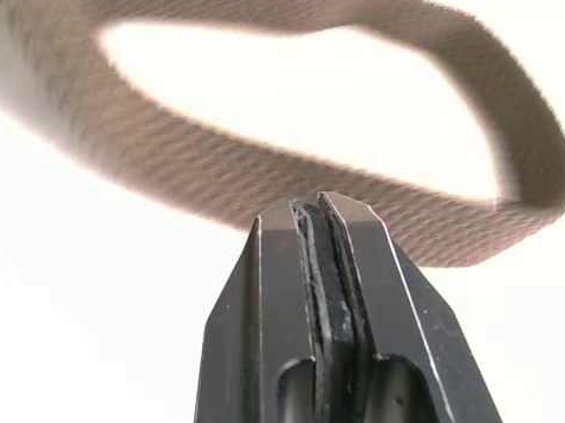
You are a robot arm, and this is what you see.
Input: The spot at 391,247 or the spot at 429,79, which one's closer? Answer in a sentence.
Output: That would be the spot at 391,247.
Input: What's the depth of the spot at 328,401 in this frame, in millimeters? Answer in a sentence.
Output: It's roughly 62mm from the lens.
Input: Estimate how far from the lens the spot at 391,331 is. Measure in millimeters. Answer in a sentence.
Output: It's about 59mm away.
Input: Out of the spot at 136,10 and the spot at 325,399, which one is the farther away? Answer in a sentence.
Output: The spot at 136,10, it's more distant.
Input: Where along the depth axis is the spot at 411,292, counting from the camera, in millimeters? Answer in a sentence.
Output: It's 64mm away.
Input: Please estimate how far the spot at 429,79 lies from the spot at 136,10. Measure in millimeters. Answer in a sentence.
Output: I get 114mm.
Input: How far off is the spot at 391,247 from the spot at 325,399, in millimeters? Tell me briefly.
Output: Roughly 24mm.
